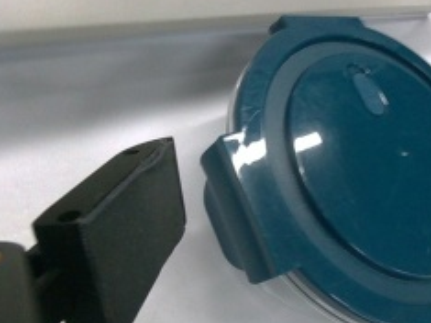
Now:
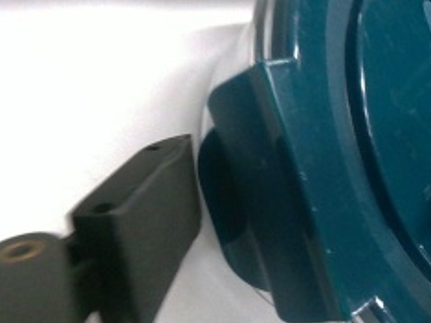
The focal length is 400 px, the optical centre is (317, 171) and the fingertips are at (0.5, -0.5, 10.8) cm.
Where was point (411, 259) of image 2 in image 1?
[351, 254]
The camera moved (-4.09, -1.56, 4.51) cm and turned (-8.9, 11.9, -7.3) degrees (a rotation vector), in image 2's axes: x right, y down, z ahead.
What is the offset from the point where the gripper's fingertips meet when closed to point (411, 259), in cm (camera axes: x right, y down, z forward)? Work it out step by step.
Same point in image 1: (351, 254)
Lens distortion: small
Corrected for the turn = (351, 254) rotated by (8.9, -11.9, 7.3) degrees = (261, 189)
Shift in x = 261 - 411 = -150 px
Pixels from centre = 261 - 317 = -56 px
Depth = (focal length · move right - pixels from centre · move ahead) / shift = (400 · (-4.09) - (-56) · 4.51) / (-150) = (-1636 - (-252.56)) / (-150) = -1383.44 / (-150) = 9.2 cm
Right of the camera = (x - centre x) · depth / focal length = (411 - 317) · 9.2 / 400 = 2.2 cm
Down from the camera = (y - centre y) · depth / focal length = (259 - 171) · 9.2 / 400 = 2.0 cm
Offset = (right, down, depth) - fingertips = (2.2, 2.0, 9.2) - (0.5, -0.5, 10.8) = (1.7, 2.5, -1.6) cm
Between the fingers? no
